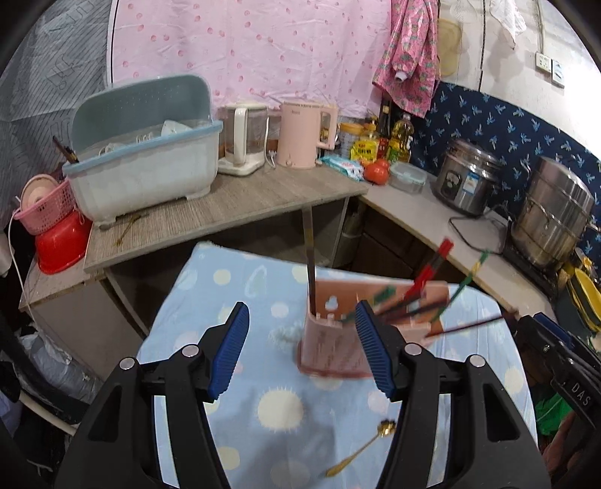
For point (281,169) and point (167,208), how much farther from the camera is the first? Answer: about 25.1 cm
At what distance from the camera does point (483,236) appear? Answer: about 62.4 cm
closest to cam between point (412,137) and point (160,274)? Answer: point (160,274)
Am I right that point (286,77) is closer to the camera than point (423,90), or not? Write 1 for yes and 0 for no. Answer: 1
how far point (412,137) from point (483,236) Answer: about 73.0 cm
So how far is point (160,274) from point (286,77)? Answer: about 87.4 cm
